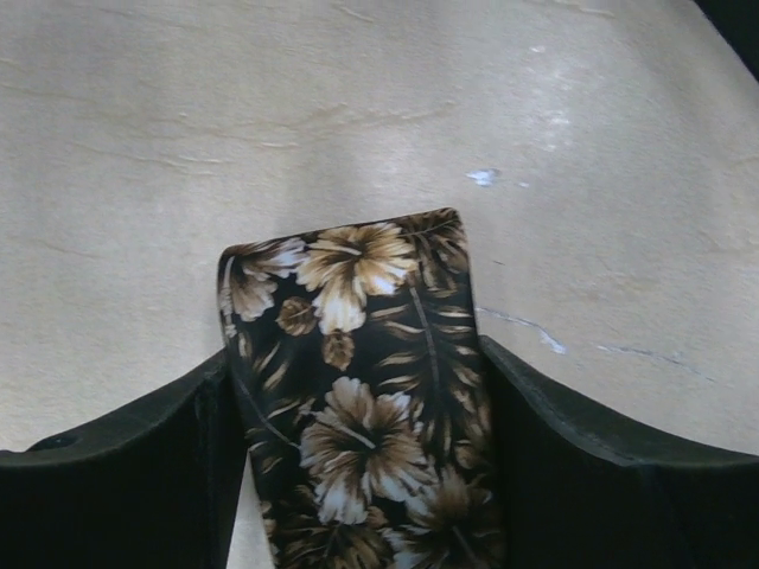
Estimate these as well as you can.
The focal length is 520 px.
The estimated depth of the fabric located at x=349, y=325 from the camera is 0.109m.
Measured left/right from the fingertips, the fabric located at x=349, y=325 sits 0.002m to the left.
